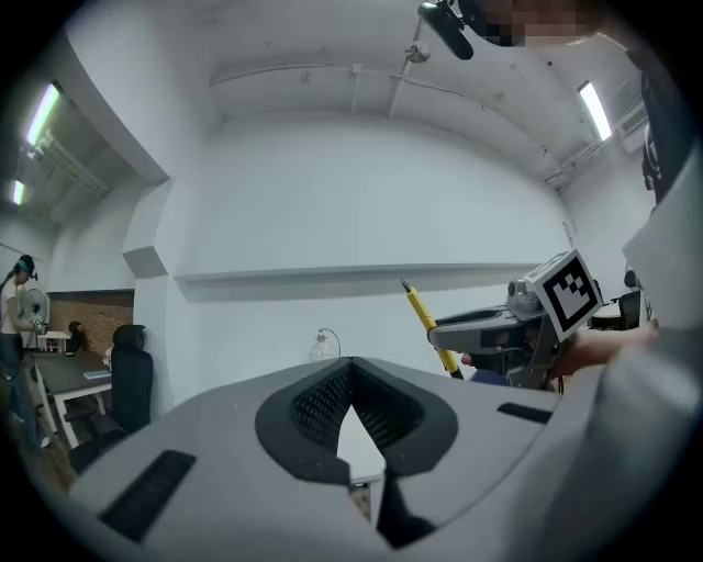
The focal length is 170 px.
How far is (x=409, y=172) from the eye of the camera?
3.351ft

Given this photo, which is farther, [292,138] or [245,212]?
[292,138]

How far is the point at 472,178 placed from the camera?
109.2 cm

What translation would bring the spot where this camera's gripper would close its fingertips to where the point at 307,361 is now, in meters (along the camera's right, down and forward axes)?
(-0.266, 0.432, 0.778)

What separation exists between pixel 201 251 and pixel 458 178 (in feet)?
6.238

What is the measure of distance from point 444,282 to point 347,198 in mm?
853

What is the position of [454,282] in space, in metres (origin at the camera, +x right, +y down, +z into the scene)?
(0.733, 0.029, 1.072)

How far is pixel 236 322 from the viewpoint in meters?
0.892

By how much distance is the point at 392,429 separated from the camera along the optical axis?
66 millimetres

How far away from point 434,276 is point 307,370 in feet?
3.770

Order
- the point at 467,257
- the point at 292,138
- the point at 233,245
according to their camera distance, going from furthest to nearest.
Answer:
1. the point at 292,138
2. the point at 467,257
3. the point at 233,245

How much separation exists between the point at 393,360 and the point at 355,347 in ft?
0.830

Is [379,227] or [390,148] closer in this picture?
[379,227]

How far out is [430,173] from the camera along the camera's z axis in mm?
1042

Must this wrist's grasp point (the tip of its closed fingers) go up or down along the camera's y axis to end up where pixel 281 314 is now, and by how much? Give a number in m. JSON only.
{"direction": "down", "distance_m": 0.161}

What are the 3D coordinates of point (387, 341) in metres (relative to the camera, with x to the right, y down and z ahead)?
(0.216, 0.384, 0.952)

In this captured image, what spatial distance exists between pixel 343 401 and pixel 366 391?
0.062 ft

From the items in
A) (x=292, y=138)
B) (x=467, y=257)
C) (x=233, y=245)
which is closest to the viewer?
(x=233, y=245)

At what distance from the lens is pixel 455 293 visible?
3.464 ft

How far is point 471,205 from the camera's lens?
1.023 metres

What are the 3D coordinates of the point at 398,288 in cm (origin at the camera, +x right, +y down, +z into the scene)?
(29.7, 6.1, 102.7)

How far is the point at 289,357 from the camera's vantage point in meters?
0.883

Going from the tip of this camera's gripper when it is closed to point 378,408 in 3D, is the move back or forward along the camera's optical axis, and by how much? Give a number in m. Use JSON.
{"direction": "back", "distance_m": 0.033}

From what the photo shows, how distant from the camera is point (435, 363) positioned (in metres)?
0.944

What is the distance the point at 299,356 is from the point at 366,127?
1779mm

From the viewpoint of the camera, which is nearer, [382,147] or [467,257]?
[467,257]

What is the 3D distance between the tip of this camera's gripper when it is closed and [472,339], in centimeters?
12.6
